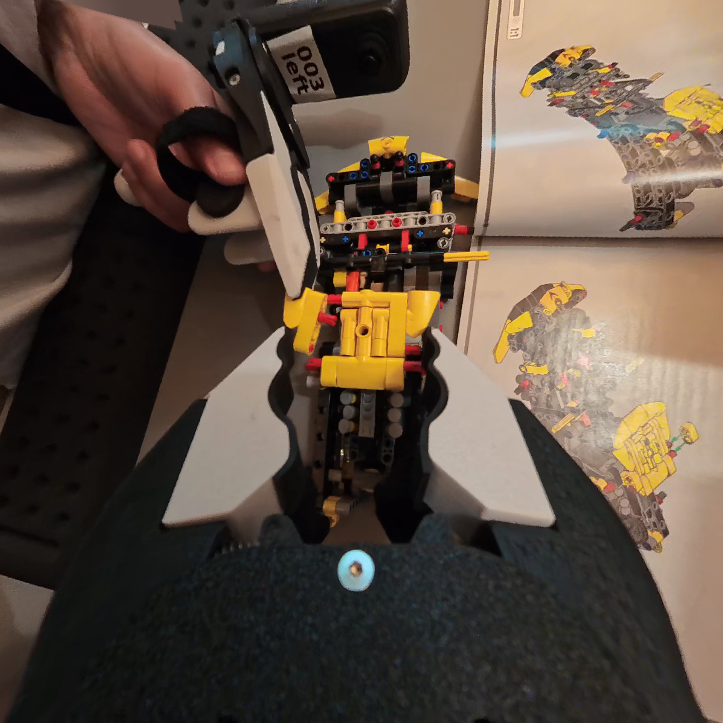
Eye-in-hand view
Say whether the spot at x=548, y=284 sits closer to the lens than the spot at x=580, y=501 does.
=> No
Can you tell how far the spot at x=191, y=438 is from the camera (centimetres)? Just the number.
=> 7.9
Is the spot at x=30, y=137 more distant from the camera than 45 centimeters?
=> No
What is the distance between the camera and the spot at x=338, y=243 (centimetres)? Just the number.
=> 20.0
